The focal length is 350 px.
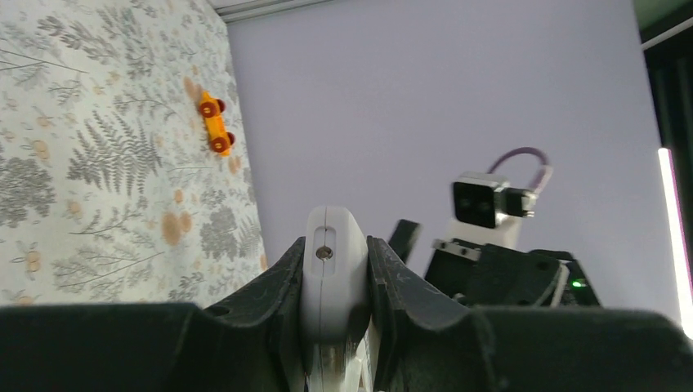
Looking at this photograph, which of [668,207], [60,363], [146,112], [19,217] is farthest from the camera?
[668,207]

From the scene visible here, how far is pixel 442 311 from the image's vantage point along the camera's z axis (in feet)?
0.240

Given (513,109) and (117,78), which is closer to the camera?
(117,78)

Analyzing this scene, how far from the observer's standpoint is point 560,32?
81.1 centimetres

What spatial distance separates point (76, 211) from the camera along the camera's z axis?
328 mm

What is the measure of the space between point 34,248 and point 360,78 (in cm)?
71.6

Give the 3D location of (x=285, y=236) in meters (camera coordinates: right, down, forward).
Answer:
(-0.154, 0.090, 0.865)

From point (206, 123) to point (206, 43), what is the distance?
0.193 metres

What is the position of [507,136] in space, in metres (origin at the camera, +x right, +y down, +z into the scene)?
(0.376, -0.149, 0.824)

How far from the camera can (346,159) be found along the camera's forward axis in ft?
2.800

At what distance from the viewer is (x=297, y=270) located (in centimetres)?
10.4

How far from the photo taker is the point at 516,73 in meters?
0.820

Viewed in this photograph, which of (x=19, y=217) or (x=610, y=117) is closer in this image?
(x=19, y=217)

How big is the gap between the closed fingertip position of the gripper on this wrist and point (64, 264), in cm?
29.5

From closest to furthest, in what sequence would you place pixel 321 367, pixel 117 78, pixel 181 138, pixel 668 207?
pixel 321 367 → pixel 117 78 → pixel 181 138 → pixel 668 207

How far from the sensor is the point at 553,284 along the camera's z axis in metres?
0.234

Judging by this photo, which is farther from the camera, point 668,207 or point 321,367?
point 668,207

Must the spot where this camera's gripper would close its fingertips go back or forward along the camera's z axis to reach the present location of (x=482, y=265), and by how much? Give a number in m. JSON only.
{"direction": "forward", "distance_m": 0.124}

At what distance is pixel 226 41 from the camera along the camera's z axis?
0.830 meters

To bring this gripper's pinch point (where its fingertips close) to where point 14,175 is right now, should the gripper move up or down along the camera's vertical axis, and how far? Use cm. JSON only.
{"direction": "up", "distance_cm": 3.8}

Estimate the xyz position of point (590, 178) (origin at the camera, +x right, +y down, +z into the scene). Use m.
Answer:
(0.564, -0.050, 0.810)

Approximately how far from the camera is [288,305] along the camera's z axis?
79mm

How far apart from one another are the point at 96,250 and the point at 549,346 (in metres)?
0.411

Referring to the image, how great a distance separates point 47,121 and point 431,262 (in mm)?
368

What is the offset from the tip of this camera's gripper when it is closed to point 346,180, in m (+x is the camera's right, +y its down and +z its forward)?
(-0.003, -0.066, 0.705)

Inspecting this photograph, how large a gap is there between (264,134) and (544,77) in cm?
68.1

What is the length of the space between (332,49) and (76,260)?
0.713m
